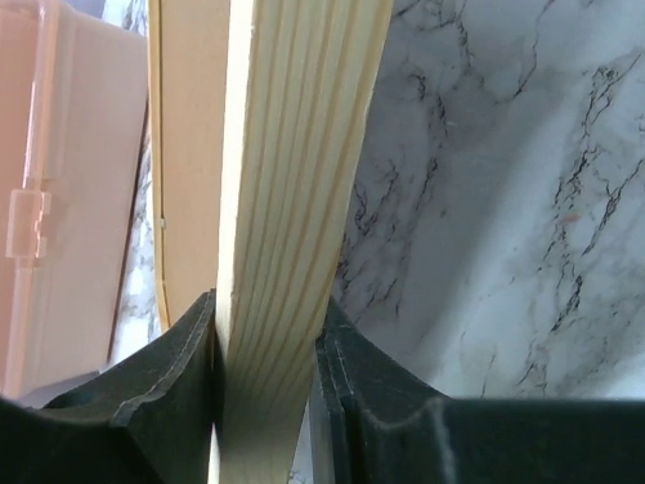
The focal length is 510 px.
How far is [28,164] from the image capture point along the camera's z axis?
45.9cm

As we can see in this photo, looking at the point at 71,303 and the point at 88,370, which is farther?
the point at 88,370

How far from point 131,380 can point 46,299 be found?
1.667 feet

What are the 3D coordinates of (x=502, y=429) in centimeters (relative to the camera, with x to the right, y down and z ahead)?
(1.1, 1.2, 3.2)

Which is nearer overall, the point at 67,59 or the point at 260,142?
the point at 260,142

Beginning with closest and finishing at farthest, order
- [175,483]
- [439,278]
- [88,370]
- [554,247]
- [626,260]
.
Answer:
[175,483] < [626,260] < [554,247] < [439,278] < [88,370]

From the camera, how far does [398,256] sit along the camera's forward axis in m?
0.315

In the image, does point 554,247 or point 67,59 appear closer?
point 554,247

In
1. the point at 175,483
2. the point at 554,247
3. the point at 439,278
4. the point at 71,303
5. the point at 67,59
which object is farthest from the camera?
the point at 71,303

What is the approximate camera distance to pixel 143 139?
1.793 ft

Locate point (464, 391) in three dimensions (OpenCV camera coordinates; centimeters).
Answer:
(7.9, 8.4, 28.6)

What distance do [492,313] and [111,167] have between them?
0.421m

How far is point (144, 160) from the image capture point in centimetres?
54.7

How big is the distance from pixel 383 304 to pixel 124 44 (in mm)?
377

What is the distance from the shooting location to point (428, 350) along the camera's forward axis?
0.301 metres

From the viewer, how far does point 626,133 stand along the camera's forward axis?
0.755 feet

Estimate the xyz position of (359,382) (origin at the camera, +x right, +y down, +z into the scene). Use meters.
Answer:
(0.006, 0.022, 0.081)

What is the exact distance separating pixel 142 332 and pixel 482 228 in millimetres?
415

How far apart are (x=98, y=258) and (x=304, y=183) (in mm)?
525

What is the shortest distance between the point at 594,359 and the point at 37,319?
20.08 inches

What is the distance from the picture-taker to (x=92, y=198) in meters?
0.519

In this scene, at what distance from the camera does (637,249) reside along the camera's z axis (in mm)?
228

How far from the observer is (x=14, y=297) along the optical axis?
1.616 feet
